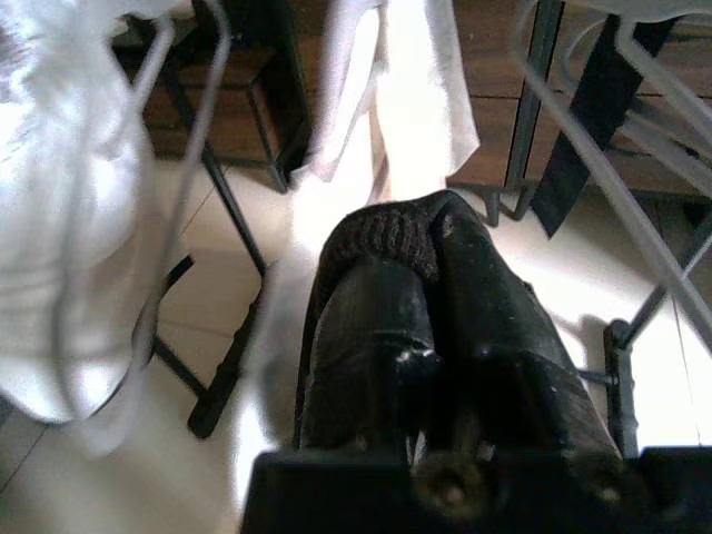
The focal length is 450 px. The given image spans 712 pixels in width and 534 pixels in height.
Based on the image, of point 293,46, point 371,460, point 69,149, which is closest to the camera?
point 371,460

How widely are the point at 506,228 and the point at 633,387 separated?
1.346 feet

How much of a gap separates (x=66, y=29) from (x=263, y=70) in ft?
1.939

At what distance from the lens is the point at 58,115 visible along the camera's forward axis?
0.337m

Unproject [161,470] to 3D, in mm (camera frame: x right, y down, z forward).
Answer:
(-333, 362, 779)

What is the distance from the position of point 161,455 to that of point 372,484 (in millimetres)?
879

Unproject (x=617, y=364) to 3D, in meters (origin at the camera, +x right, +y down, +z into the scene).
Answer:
(0.446, 0.174, 0.755)

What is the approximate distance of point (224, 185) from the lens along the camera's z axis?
2.386 ft

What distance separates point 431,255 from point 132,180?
40.9cm

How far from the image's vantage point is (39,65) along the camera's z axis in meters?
0.321

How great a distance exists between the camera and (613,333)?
2.614 ft

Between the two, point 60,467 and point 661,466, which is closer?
point 661,466

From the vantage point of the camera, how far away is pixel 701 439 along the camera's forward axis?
692 mm

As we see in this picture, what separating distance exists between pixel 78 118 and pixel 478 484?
1.332 feet

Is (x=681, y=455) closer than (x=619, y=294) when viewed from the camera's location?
Yes

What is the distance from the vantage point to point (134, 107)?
0.416m

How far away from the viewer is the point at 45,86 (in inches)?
12.82

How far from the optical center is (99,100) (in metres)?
0.373

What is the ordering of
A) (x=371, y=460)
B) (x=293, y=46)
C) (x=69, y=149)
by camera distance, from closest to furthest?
1. (x=371, y=460)
2. (x=69, y=149)
3. (x=293, y=46)

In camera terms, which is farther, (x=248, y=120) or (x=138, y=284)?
(x=248, y=120)

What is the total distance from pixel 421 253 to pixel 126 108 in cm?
42.0

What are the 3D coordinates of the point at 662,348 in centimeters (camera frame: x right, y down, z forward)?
(54.4, 15.4, 78.8)

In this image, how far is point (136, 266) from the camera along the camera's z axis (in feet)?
1.404
